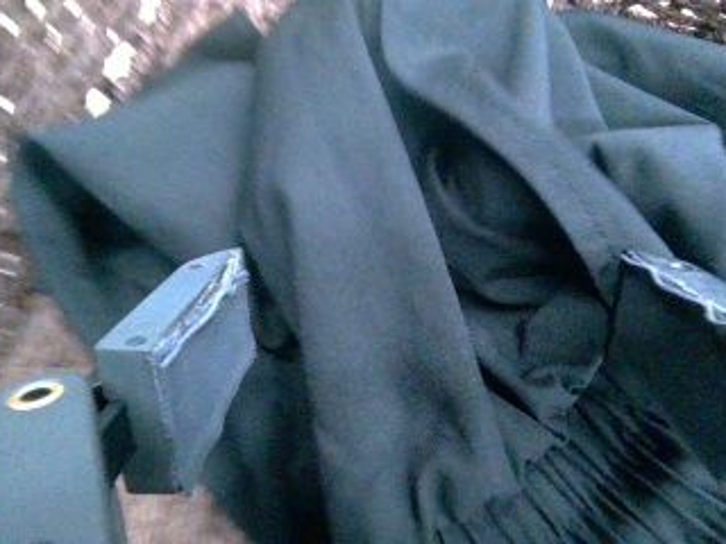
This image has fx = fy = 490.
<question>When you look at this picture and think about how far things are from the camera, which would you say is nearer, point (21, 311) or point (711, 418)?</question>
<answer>Checking point (21, 311) against point (711, 418), the one with less depth is point (711, 418).</answer>
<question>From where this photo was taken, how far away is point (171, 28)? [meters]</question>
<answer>From where the picture was taken, point (171, 28) is about 0.212m away.</answer>
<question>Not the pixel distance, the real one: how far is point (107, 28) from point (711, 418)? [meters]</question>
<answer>The direct distance between point (107, 28) and point (711, 418) works out to 0.242m.</answer>
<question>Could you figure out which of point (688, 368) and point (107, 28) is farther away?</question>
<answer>Looking at point (688, 368) and point (107, 28), the one further back is point (107, 28).</answer>
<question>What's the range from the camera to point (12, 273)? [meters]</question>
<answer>The z-distance from the camera to point (12, 273) is 0.180m.</answer>
